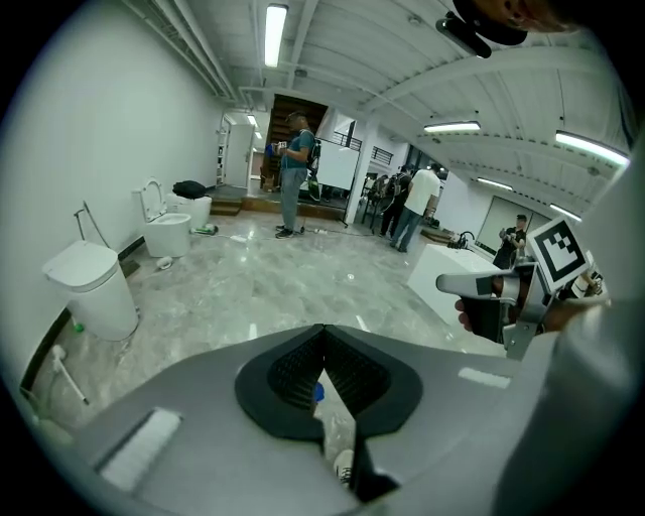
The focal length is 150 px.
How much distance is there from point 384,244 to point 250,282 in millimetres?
2556

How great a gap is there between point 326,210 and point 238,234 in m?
2.144

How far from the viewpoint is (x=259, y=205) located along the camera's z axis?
3.039 m

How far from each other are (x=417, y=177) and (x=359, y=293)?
2.375 metres

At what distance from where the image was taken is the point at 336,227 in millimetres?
3224

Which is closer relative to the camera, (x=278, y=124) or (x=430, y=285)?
(x=430, y=285)

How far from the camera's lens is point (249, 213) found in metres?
2.856

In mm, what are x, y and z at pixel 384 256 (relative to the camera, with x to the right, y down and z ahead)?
(963, 39, 2396)

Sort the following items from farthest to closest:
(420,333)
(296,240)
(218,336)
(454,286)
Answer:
1. (296,240)
2. (420,333)
3. (218,336)
4. (454,286)

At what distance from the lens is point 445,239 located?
189.96 inches

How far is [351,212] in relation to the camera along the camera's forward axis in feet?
12.128

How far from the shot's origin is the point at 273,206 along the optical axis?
3135 mm

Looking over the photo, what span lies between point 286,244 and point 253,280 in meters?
0.846

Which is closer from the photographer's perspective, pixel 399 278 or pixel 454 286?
pixel 454 286

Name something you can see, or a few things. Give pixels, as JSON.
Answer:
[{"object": "toilet", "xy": [91, 287]}, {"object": "brush", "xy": [66, 375]}, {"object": "blue cloth", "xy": [317, 393]}]

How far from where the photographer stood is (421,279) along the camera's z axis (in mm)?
1562

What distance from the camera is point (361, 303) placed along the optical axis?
4.256ft

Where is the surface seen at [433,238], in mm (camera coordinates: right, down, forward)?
(3911, -572, 4811)
